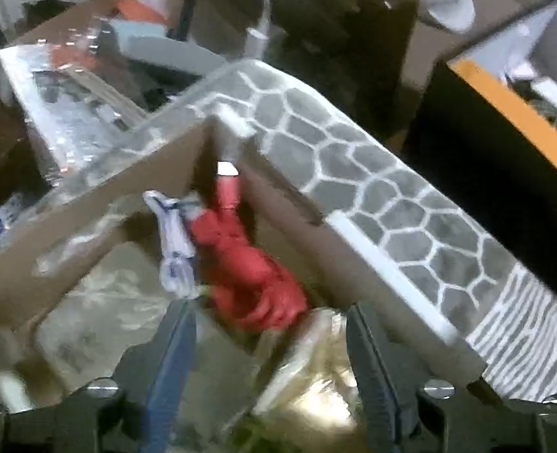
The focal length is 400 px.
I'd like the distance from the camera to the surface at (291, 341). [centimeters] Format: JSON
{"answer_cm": 16}
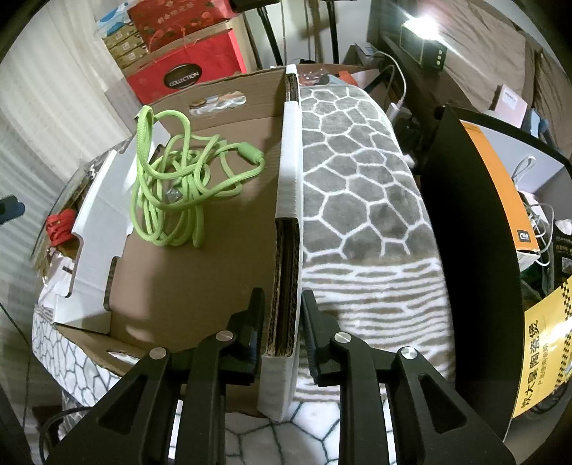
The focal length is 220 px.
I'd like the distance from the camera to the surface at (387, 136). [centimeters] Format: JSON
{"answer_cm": 19}
